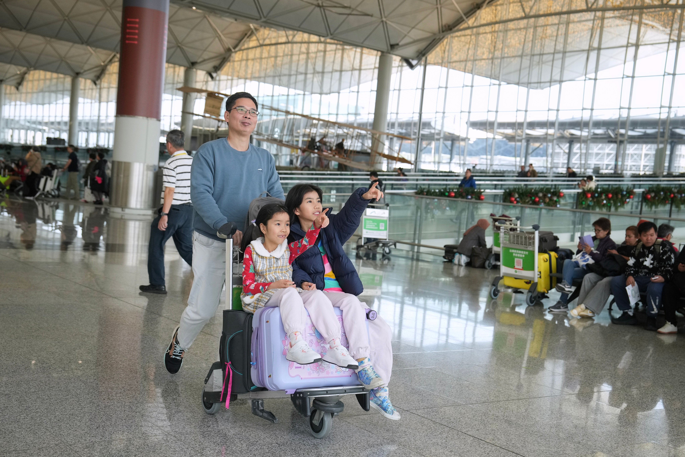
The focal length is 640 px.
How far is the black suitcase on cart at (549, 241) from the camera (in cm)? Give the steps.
Opposite edges: (545, 230), (545, 252)
Real size ≈ 28.3 cm
Apparent size = 252 - 230 = 22 px
Distance from the camera = focal length · real size / apparent size = 640 · 28.3 / 22 = 823.3 cm
